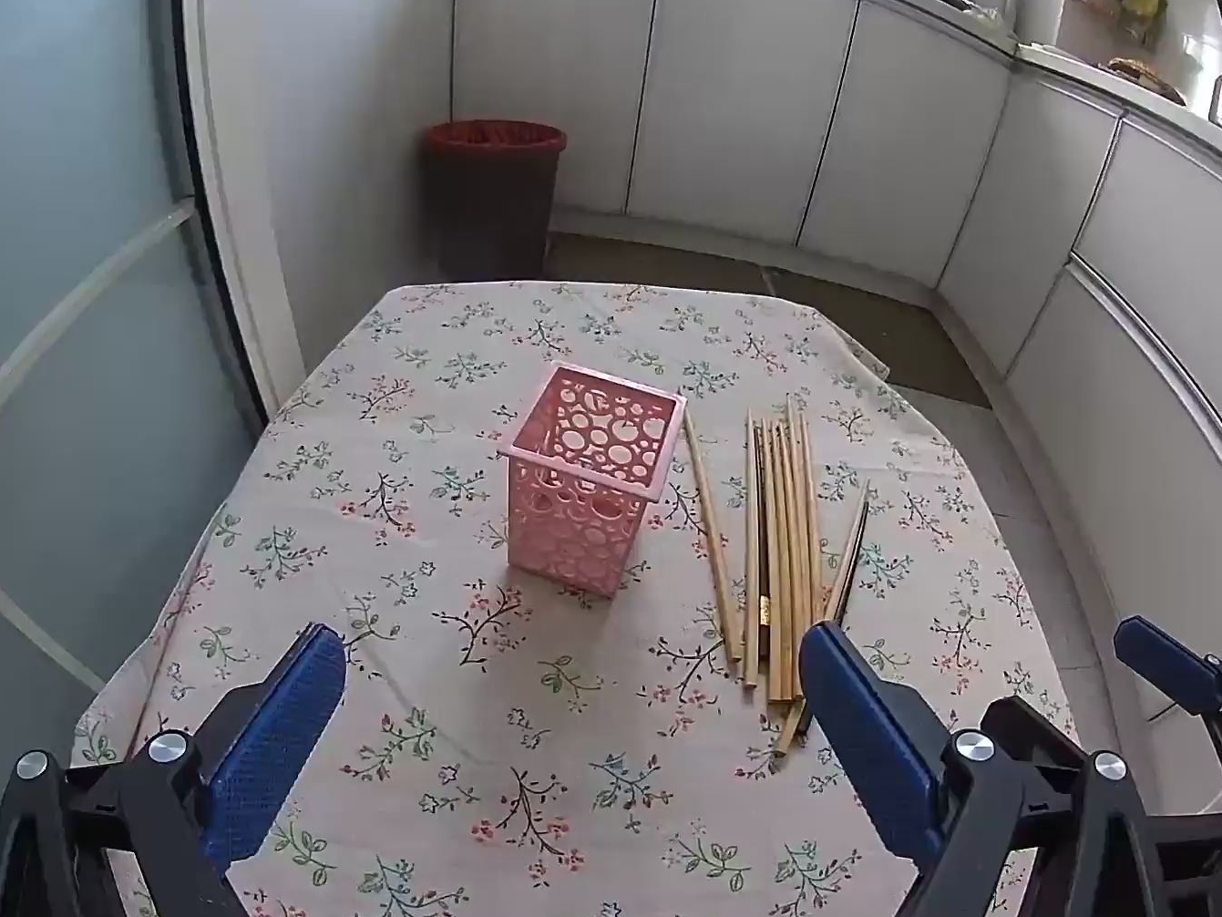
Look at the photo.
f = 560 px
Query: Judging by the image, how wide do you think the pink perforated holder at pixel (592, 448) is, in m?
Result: About 0.071 m across.
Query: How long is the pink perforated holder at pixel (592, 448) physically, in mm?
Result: 119 mm.
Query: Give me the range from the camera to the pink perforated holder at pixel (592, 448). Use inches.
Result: That's 13.2 in.
